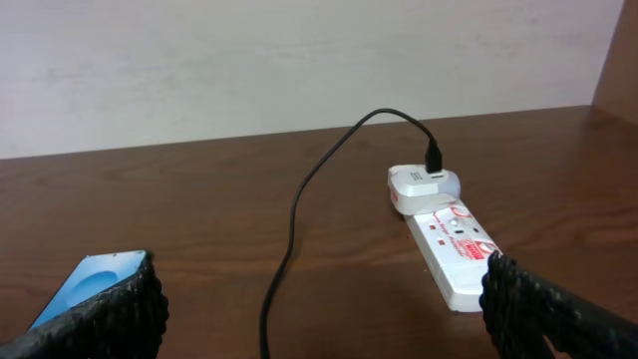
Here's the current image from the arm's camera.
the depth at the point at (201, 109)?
59.2 cm
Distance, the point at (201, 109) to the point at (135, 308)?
55.9 cm
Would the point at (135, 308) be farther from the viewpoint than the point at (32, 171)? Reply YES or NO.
NO
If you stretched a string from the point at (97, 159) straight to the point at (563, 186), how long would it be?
74.0 cm
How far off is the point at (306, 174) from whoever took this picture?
48.4 cm
